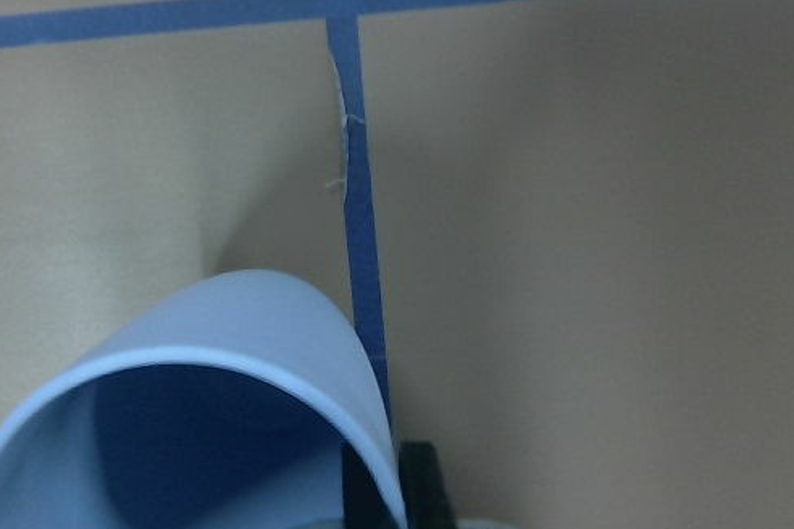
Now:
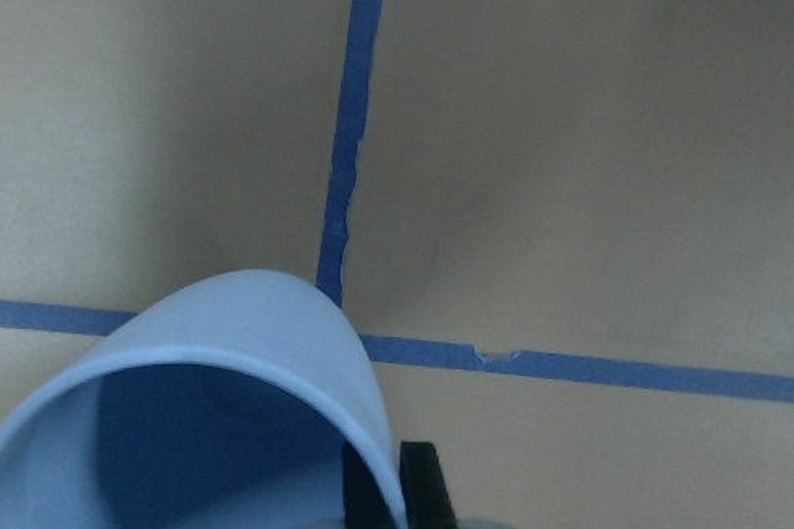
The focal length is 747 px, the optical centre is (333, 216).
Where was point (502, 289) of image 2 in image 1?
out of view
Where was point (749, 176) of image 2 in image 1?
out of view
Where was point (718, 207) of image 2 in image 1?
out of view
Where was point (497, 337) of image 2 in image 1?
out of view
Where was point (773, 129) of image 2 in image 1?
out of view
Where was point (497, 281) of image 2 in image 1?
out of view
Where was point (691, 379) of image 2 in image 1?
out of view
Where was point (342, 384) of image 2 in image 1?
moved
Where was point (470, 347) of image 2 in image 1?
out of view
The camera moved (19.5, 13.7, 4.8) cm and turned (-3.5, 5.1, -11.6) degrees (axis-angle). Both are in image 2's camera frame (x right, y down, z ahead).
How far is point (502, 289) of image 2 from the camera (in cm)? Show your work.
In image 1: out of view, so can't triangulate
Depth ≈ 25.5 cm
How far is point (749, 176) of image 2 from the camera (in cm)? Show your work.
In image 1: out of view, so can't triangulate
Depth ≈ 24.8 cm
